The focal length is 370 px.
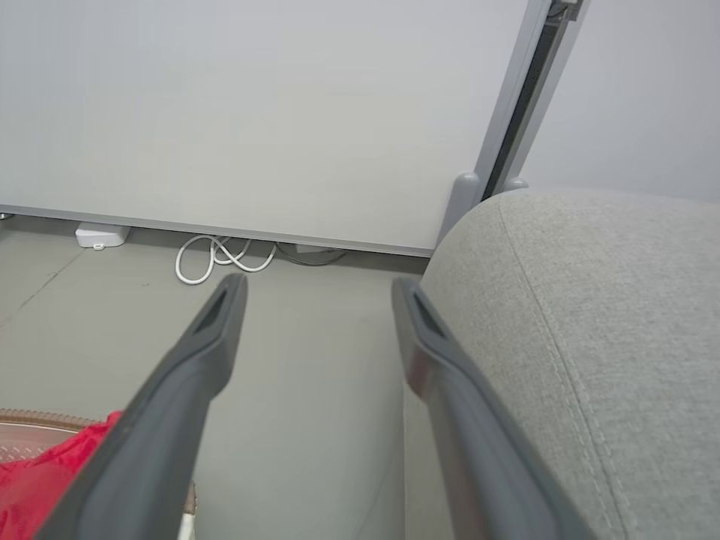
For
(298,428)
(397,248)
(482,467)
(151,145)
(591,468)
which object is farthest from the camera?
(397,248)

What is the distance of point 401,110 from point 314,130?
0.458 ft

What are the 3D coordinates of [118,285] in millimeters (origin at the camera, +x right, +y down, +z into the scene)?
(-461, 30, 655)

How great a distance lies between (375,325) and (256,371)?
0.22 meters

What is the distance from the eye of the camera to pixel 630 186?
0.65m

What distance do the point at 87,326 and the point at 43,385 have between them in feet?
0.39

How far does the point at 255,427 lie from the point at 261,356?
0.391 feet

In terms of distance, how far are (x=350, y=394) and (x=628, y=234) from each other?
0.41 metres

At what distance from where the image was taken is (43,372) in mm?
498

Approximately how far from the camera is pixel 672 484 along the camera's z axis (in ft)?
0.49

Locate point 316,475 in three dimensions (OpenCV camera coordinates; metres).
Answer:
(-0.055, 0.260, 0.457)

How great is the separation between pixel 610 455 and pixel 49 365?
68.1 centimetres

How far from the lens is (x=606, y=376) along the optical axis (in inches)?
7.54

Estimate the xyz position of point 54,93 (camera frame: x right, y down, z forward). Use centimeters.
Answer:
(-50.6, -29.4, 54.3)

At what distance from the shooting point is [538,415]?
19.5 cm

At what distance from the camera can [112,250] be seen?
730mm

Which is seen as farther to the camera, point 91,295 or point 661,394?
point 91,295

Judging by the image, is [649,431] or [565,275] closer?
[649,431]

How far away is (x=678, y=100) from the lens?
55.5 cm

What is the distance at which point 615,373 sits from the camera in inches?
7.53

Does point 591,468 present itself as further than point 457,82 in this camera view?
No

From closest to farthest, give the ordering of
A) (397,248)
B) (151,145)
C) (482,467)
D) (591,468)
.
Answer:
1. (482,467)
2. (591,468)
3. (151,145)
4. (397,248)

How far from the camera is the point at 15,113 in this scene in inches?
22.12
